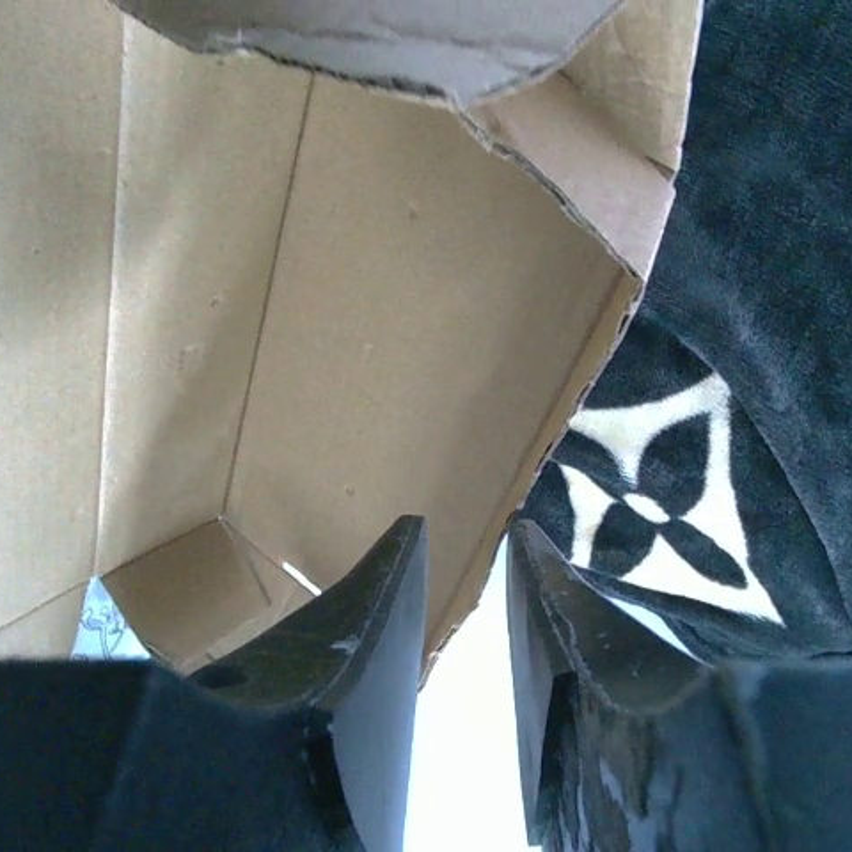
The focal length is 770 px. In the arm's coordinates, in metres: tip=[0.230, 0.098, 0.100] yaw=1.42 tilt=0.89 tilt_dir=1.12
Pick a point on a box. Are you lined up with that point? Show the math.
Box: pixel (155, 288)
Spot straight below the gripper: (161, 280)
Offset right in the picture ≈ -0.002 m
Offset up in the picture ≈ -0.001 m
Picture right, in the arm's axes = (cos(yaw), sin(yaw)) = (cos(1.42), sin(1.42)) = (0.150, 0.989)
Picture up, in the arm's axes = (-sin(yaw), cos(yaw)) = (-0.989, 0.150)
Move = offset right × picture right + offset up × picture up = -0.002 × (0.150, 0.989) + (-0.001) × (-0.989, 0.150) = (0.001, -0.002) m
New position = tip + move = (0.230, 0.098) + (0.001, -0.002) = (0.231, 0.096) m
Length of the move = √(0.001² + (-0.002)²) = 0.002 m
Lined up (within 0.02 m)? 0.002 < 0.02, so yes
